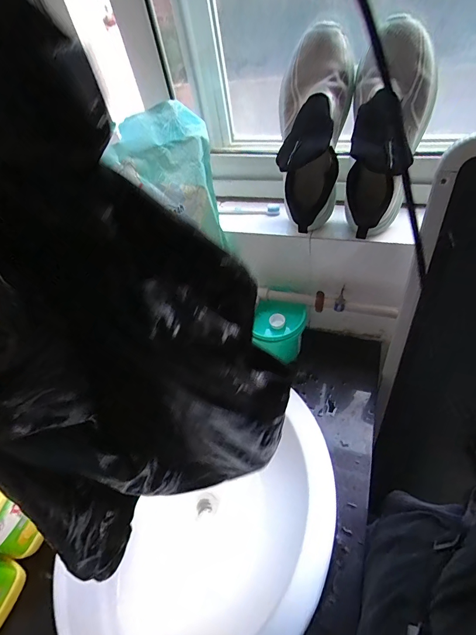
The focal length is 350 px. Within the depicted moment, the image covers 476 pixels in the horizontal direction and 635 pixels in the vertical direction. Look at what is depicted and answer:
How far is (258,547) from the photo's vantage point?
0.615 metres

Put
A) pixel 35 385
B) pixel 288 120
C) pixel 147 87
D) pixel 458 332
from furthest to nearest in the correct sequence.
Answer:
pixel 458 332
pixel 147 87
pixel 288 120
pixel 35 385

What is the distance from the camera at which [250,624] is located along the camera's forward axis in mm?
548

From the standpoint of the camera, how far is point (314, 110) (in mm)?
505

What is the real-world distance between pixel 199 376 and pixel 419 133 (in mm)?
484

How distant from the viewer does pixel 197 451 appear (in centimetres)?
41.7

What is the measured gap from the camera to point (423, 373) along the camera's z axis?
76.4 centimetres

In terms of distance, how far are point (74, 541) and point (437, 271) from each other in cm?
61.2

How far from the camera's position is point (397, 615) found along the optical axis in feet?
1.158

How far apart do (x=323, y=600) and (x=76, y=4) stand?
3.648ft

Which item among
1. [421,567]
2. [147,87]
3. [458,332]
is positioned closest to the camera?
[421,567]

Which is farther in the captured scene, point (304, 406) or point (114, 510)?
point (304, 406)

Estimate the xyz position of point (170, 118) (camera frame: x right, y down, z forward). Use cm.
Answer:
(-10.9, -32.2, 56.9)

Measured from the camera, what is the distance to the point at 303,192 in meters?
0.581

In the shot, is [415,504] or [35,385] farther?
[415,504]

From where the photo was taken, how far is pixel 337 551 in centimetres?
55.2

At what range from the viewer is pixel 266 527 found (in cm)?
62.9

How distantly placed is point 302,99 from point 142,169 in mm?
273

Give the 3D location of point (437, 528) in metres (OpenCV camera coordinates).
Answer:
(0.225, 0.239, 0.398)

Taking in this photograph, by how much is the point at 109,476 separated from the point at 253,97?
64.9cm

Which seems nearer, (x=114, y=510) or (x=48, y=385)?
(x=48, y=385)

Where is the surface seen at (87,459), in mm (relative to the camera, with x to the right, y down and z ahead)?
(-116, 109, 271)

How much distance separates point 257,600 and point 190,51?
91.1 centimetres
